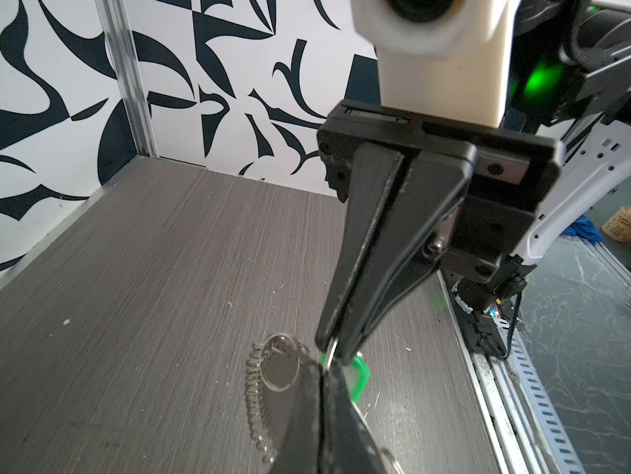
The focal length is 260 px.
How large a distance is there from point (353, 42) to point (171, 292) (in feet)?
1.809

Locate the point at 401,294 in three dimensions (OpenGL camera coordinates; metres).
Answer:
(0.041, -0.025, -0.124)

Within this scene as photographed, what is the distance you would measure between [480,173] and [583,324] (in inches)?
26.54

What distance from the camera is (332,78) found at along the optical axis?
0.564 m

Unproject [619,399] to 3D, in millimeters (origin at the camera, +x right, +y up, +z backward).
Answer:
(511, -256, -443)

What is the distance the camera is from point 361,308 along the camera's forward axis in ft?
0.309

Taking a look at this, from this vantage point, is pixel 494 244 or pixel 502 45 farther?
pixel 494 244

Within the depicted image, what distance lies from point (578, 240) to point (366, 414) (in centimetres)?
82.1

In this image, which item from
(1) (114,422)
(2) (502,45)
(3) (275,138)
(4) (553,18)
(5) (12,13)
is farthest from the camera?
(3) (275,138)

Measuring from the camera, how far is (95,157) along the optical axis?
1.818 ft

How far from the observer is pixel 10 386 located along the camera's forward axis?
31.8cm

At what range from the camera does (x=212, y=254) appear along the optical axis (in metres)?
0.494

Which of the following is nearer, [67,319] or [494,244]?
[494,244]

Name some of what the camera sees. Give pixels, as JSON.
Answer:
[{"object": "bead chain", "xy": [256, 406]}]

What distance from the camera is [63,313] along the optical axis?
1.243 feet

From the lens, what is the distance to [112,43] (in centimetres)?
53.0

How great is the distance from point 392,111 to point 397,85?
1.2 cm

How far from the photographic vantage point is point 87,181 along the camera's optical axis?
54.2 centimetres
